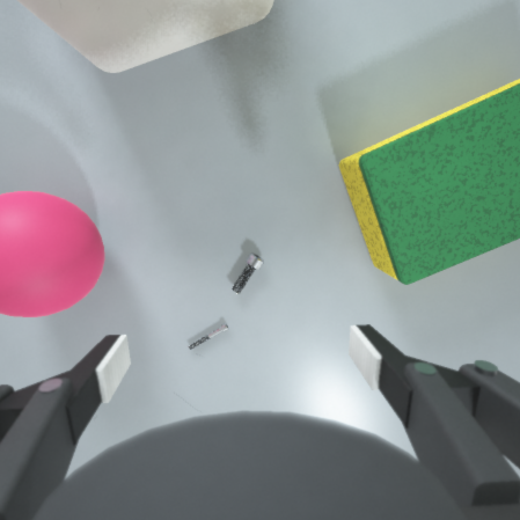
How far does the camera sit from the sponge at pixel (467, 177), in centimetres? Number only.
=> 13.0
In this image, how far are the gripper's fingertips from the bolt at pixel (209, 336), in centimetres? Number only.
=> 8.0
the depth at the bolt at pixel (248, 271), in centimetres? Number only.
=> 16.5
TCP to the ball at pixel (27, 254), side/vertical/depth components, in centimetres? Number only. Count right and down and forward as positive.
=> [-8.0, -2.7, 2.2]
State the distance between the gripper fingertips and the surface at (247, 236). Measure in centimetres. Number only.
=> 7.8
